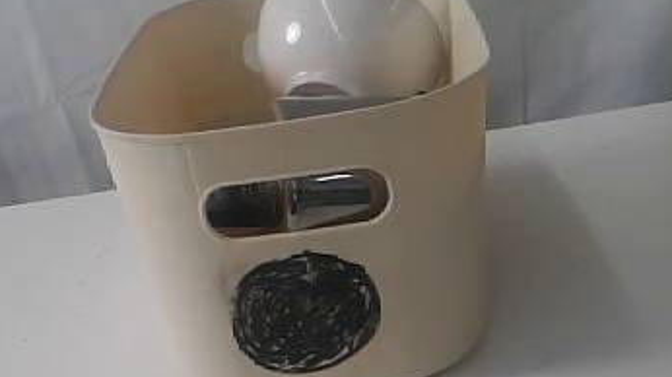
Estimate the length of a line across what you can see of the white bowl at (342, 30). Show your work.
Actual span ~ 10.1 cm
Edges: (259, 31), (437, 31)
Apparent span = 437 - 259 = 178 px
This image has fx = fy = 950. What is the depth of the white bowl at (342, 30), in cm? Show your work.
Distance from the camera = focal length * actual span / apparent span = 950 * 10.1 / 178 = 53.9 cm
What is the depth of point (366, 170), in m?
0.39
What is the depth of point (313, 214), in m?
0.41
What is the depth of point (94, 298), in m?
0.59
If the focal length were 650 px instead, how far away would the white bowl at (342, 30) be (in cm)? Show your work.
Distance from the camera = focal length * actual span / apparent span = 650 * 10.1 / 178 = 36.9 cm
